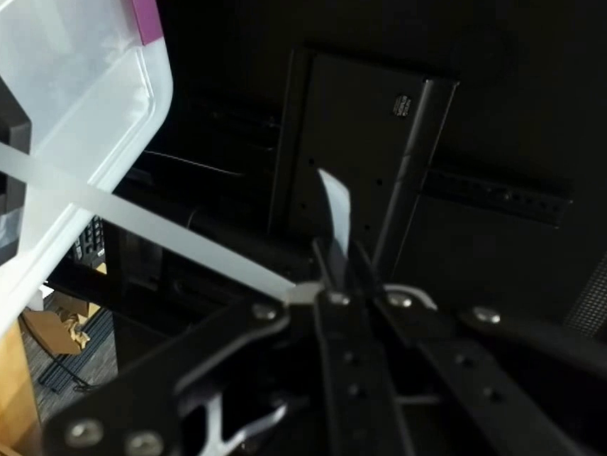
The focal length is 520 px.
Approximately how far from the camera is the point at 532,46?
57.4 centimetres

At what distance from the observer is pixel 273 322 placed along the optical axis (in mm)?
116

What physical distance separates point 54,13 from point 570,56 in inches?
19.84

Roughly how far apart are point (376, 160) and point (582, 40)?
0.25 meters

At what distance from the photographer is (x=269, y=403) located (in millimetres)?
123

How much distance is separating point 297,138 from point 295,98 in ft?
0.18

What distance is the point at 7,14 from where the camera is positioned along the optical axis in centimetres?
28.0

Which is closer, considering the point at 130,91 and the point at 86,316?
the point at 130,91

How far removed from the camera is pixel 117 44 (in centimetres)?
37.6

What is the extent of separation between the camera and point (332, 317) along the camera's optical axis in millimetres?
120

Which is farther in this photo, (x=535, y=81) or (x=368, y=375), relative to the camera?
(x=535, y=81)

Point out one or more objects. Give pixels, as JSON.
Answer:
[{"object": "tape strip", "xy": [189, 243]}]

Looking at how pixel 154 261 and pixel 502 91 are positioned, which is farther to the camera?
pixel 154 261

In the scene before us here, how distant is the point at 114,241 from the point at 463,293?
0.61 m

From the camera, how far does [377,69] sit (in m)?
0.62

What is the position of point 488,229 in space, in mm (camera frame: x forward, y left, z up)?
(693, -233, -2)

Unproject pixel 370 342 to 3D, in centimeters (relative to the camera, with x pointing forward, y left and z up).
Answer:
(10.4, -1.3, -2.2)

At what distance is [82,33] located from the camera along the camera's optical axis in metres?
0.34
